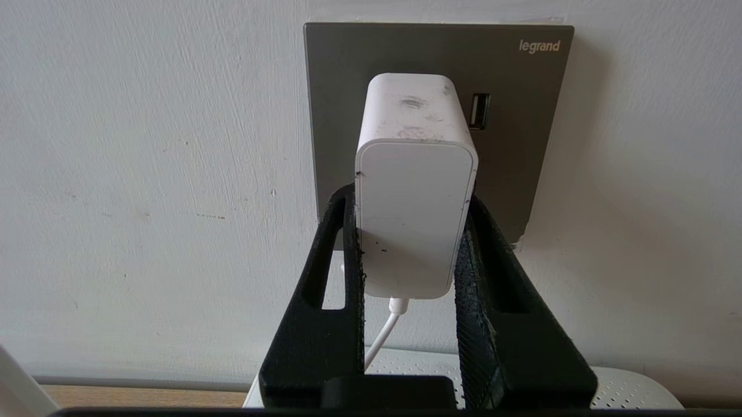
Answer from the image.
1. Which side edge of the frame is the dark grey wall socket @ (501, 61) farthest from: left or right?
Left
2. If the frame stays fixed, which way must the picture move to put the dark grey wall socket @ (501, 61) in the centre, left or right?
Left
